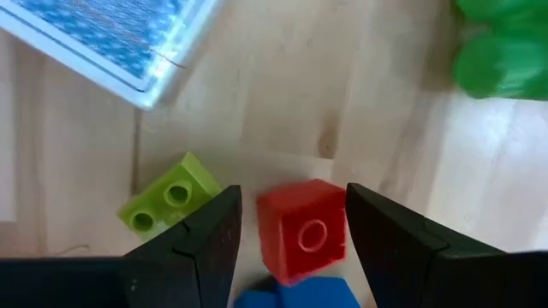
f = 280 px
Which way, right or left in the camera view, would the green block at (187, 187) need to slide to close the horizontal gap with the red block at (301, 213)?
Right.
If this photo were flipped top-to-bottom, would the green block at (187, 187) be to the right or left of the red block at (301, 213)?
Left.
